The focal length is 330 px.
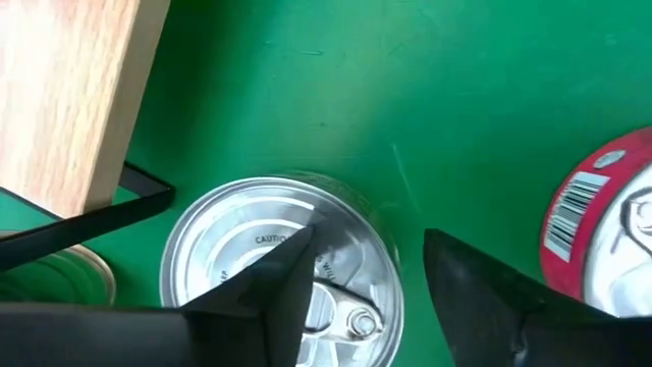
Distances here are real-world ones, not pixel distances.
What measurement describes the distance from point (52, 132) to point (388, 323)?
0.12 meters

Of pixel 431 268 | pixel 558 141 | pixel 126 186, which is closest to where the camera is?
pixel 431 268

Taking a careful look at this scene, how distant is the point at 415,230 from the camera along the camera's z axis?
0.13m

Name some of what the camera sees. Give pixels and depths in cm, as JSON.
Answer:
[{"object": "silver-lidded tin", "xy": [236, 243], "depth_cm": 11.0}]

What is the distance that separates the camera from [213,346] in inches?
1.88

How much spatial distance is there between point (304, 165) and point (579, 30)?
109 mm

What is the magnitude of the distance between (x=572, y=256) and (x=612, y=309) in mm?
18

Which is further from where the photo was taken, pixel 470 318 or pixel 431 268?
pixel 431 268

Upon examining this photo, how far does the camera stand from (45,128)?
0.328ft

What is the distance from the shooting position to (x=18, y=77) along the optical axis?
98 millimetres

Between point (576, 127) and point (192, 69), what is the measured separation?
149mm

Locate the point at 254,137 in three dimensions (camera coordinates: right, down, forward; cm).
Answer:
(-3.1, -2.0, 13.6)

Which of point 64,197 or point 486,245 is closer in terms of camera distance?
point 64,197

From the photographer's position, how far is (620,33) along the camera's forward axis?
0.11 m

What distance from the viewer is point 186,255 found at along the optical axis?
0.12 m

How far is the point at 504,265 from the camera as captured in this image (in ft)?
0.25

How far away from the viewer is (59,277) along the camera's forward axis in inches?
5.52

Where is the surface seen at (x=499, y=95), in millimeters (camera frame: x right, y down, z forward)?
(62, -33, 120)
